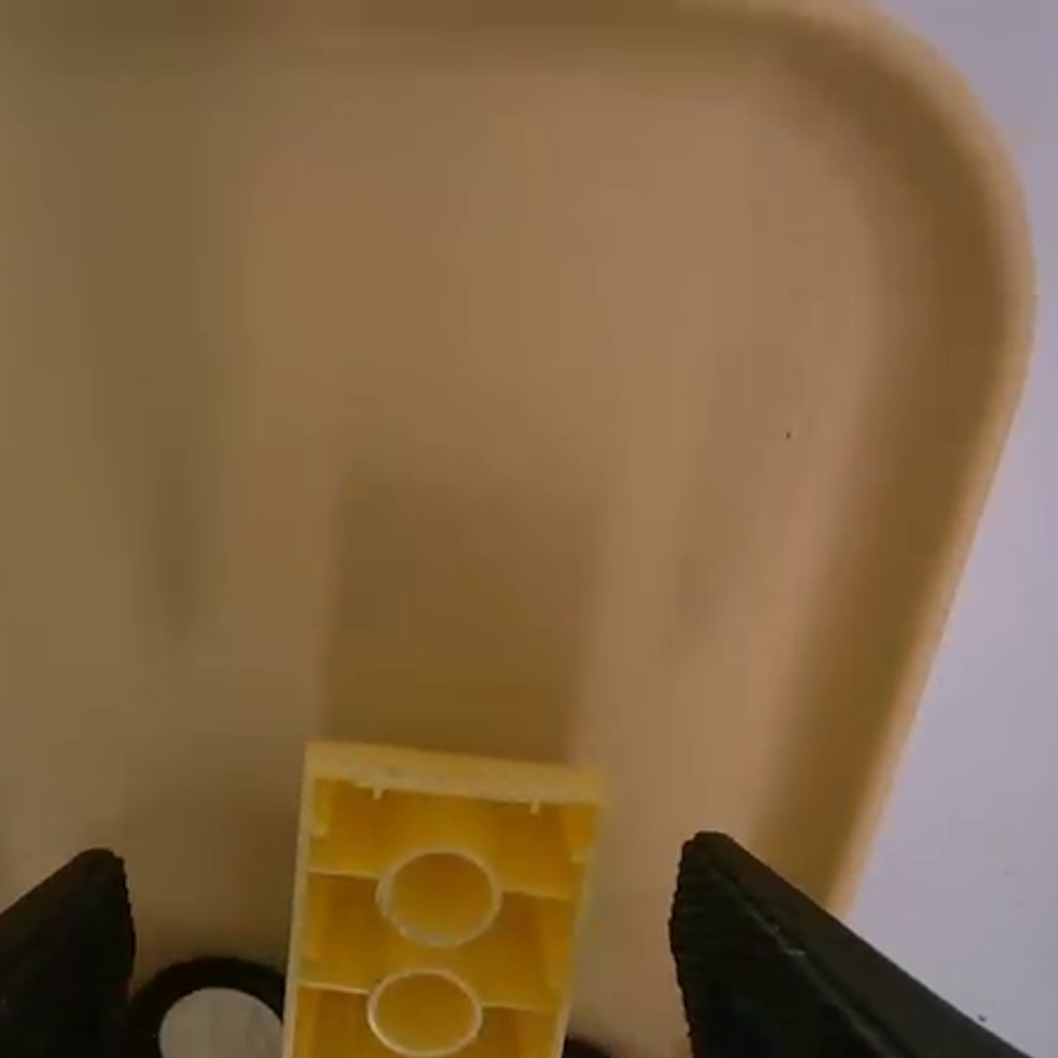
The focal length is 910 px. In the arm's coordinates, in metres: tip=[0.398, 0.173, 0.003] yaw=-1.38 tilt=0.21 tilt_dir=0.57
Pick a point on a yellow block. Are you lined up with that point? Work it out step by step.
Yellow block: pixel (430, 952)
Spot straight below the gripper: (404, 875)
Gap right in the picture ≈ 0.003 m
Gap up in the picture ≈ -0.010 m
Picture right, in the arm's axes = (cos(yaw), sin(yaw)) = (cos(-1.38), sin(-1.38)) = (0.190, -0.982)
Picture up, in the arm's axes = (-sin(yaw), cos(yaw)) = (0.982, 0.190)
Move = gap right * picture right + gap up * picture up = 0.003 * (0.190, -0.982) + (-0.010) * (0.982, 0.190) = (-0.009, -0.005) m
Target = tip + move = (0.398, 0.173) + (-0.009, -0.005) = (0.389, 0.168) m
Length of the move = sqrt((-0.009)^2 + (-0.005)^2) = 0.010 m
Lined up (within 0.02 m)? 0.010 < 0.02, so yes
